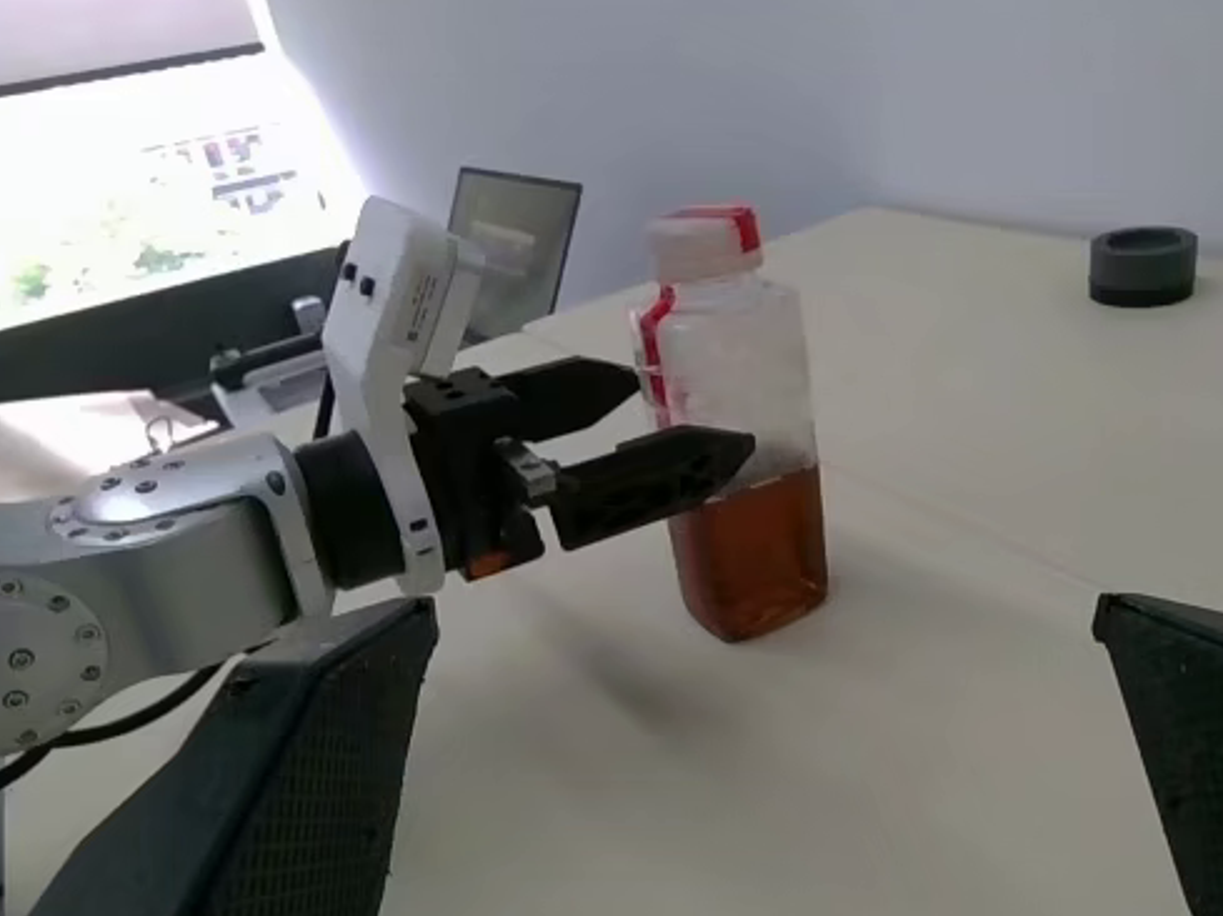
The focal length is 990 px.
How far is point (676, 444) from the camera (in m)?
0.325
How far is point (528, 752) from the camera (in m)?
0.344
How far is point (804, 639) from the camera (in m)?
0.374
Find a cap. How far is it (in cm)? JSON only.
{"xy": [699, 241], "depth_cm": 31.7}
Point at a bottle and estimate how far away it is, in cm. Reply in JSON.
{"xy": [721, 349], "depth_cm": 33.1}
